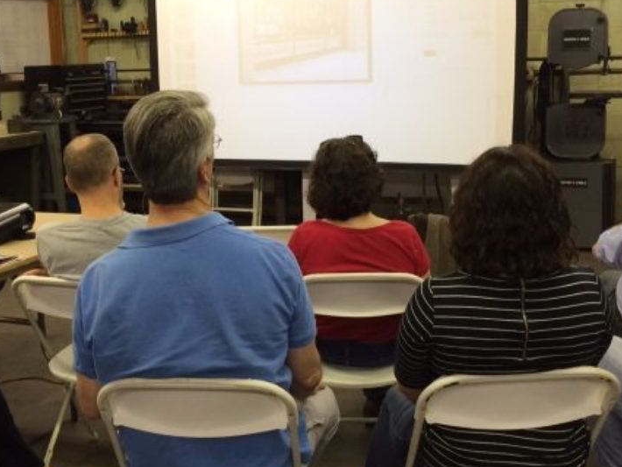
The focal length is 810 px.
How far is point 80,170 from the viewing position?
2.44 meters

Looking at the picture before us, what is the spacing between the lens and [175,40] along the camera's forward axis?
18.5 ft

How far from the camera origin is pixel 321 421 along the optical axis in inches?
78.2

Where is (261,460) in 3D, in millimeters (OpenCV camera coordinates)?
(-104, 473, 1696)

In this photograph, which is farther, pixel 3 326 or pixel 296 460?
pixel 3 326

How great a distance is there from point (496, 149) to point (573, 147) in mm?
4093

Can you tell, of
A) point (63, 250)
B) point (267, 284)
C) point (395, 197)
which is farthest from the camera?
point (395, 197)

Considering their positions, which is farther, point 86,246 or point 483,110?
point 483,110

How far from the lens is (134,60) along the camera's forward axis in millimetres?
7420

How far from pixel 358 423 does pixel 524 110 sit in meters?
2.55

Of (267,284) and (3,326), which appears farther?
(3,326)

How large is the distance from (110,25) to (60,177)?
5.74 feet

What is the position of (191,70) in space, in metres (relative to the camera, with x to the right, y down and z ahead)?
(-0.84, -1.15, 5.65)

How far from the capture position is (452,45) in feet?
16.4

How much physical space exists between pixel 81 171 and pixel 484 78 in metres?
3.15

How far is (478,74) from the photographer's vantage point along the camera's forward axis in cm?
497

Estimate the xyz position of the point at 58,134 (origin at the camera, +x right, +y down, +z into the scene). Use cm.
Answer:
(-204, -80, 643)

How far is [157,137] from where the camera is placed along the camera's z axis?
1575 mm

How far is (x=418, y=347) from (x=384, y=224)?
2.73 ft

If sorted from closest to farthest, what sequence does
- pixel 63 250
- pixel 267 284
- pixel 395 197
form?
1. pixel 267 284
2. pixel 63 250
3. pixel 395 197

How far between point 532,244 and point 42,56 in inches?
265

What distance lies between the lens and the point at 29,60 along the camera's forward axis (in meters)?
7.29

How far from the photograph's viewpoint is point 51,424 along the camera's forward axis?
3120 millimetres
